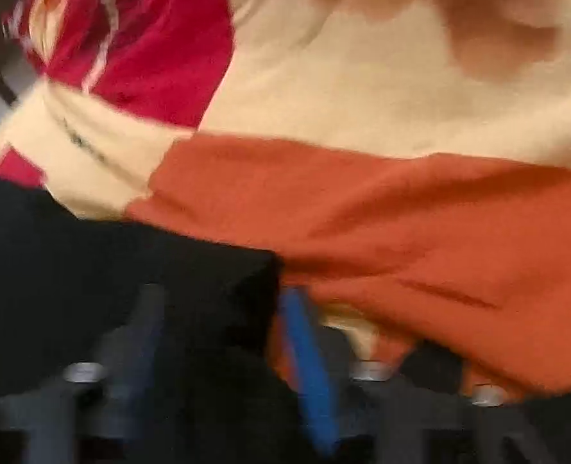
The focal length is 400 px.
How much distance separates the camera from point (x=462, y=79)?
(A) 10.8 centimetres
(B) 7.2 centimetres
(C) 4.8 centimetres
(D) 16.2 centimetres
D
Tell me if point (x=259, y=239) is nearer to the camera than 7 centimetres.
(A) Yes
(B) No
B
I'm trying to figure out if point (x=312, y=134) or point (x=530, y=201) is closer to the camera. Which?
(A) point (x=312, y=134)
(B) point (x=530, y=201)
B
